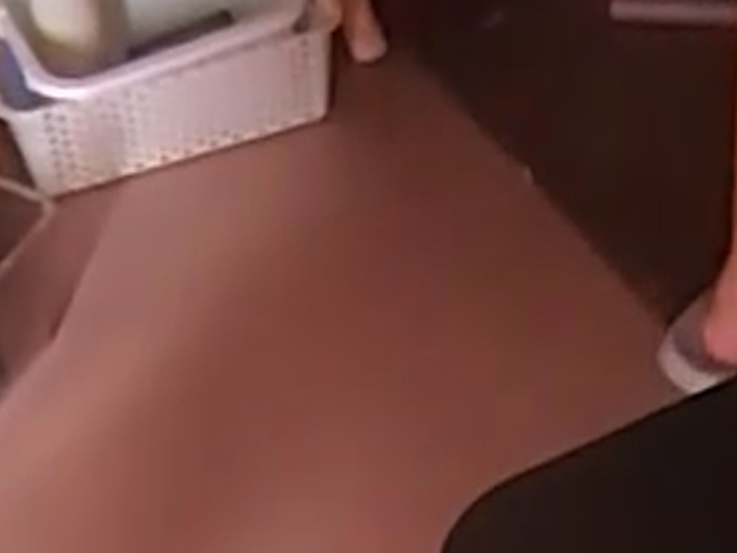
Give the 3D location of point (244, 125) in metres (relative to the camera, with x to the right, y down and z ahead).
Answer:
(-0.112, -0.136, 1.535)

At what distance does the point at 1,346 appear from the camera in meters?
1.38

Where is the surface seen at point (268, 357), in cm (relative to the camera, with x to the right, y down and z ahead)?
(-8.4, 6.8, 141.9)

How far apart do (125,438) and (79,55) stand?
0.37 metres

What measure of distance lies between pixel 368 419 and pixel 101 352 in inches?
8.99

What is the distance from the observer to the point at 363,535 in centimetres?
131.2

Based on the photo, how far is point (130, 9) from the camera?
5.344 ft

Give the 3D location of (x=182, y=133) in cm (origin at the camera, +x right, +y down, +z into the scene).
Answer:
(-16.4, -12.6, 150.4)

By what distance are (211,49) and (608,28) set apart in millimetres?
434

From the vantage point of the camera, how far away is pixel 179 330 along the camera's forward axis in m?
1.44

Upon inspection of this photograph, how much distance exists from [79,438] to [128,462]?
45mm

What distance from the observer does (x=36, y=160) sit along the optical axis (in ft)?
4.80

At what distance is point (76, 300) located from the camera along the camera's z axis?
1426mm

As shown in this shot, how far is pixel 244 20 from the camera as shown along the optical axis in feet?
5.00

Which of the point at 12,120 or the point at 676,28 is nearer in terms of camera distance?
the point at 12,120

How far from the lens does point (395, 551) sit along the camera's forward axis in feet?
4.26

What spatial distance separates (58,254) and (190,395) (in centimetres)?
18.5

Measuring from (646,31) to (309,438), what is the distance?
57.5 centimetres

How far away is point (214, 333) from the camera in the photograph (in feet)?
4.70

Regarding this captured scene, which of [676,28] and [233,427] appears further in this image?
[676,28]

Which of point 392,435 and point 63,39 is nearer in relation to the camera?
point 392,435
